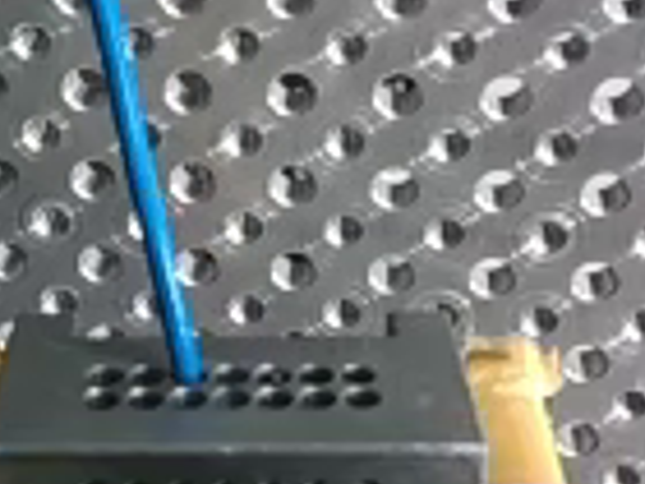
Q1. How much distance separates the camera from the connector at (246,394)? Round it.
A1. Around 12 centimeters

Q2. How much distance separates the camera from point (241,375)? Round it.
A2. Around 12 centimeters

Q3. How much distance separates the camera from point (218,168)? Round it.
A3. Around 27 centimeters

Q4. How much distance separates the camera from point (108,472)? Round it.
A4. Around 11 centimeters

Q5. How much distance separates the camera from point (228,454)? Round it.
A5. Around 11 centimeters

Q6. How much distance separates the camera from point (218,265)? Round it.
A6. Around 28 centimeters

